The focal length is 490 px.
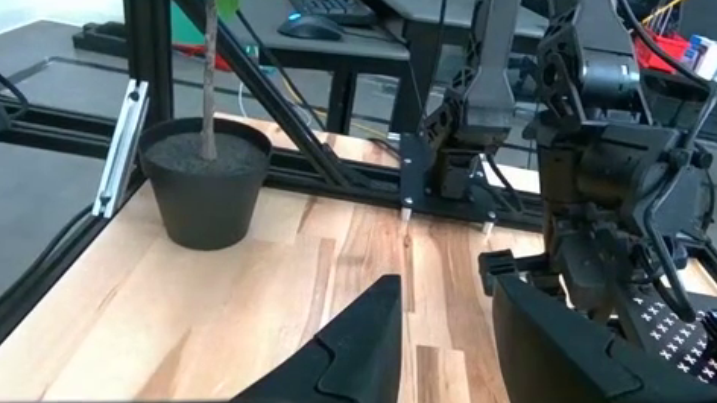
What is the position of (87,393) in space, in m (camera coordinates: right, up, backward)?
(-0.190, -0.136, -0.364)

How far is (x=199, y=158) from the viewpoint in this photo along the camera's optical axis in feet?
1.598

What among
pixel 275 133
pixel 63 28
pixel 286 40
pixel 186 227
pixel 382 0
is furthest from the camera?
pixel 63 28

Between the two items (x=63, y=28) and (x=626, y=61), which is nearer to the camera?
(x=626, y=61)

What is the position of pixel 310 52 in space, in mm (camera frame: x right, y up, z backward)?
(-91, 292, -982)

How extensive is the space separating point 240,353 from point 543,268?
0.275 meters

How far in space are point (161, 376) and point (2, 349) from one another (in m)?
0.116

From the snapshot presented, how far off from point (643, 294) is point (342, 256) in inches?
11.85

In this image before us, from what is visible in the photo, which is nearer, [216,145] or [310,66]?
[216,145]

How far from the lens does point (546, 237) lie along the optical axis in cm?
43.0

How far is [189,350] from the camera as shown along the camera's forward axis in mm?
406

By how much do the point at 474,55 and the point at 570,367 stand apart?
523 mm

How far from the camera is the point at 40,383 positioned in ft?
1.197

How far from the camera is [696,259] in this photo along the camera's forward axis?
24.82 inches

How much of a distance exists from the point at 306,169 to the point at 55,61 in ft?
10.280

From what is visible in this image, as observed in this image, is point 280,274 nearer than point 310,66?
Yes

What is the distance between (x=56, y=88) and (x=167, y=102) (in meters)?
2.677

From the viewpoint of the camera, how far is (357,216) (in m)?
0.604

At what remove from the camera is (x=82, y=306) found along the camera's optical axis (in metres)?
0.429

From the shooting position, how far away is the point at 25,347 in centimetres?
38.8

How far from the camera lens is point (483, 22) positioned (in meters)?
0.523

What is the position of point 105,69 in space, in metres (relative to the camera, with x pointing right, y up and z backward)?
(-1.524, 0.802, -3.144)

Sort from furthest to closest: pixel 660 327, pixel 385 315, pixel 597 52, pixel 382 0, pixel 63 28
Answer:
pixel 63 28 → pixel 382 0 → pixel 597 52 → pixel 660 327 → pixel 385 315
